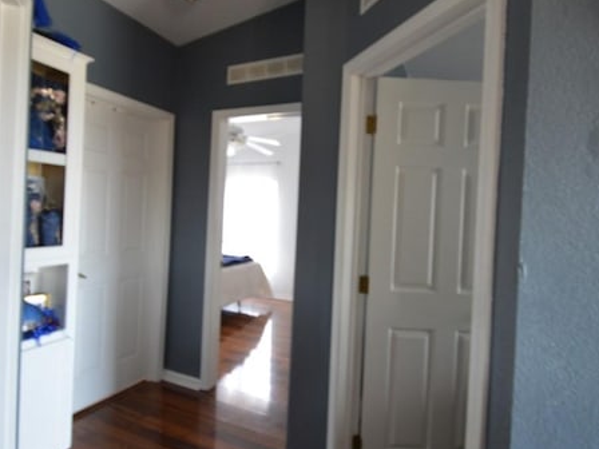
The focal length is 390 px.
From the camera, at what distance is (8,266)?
4.37 feet

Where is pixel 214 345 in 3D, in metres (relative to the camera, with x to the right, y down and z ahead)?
(-0.66, 0.93, 2.96)

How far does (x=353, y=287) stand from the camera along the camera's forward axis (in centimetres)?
188

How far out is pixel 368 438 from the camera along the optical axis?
1.93m

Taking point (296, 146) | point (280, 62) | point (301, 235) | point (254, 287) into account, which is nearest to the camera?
point (301, 235)

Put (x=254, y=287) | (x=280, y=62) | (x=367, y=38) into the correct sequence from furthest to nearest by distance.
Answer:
(x=254, y=287), (x=280, y=62), (x=367, y=38)

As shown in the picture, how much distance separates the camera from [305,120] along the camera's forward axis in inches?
79.8

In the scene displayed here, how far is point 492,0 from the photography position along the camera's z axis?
1065mm

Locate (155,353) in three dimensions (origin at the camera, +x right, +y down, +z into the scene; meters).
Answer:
(-1.13, 1.00, 2.96)

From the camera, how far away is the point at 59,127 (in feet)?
5.95

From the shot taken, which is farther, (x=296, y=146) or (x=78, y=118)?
(x=296, y=146)

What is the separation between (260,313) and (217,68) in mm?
3385

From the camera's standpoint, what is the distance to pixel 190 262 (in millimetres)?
2925

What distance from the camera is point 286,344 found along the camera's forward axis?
13.4 ft

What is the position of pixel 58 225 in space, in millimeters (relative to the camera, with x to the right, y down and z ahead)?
(-1217, 3, 1853)

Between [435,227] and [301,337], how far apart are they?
86 cm

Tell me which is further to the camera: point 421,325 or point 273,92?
point 273,92

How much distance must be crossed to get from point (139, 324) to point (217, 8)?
2.37 meters

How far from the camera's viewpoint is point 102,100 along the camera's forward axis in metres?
2.44

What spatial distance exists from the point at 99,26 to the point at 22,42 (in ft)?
3.85

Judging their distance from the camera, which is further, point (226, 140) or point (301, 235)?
point (226, 140)

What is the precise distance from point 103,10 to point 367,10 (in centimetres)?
172

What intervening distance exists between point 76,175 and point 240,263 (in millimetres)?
3201
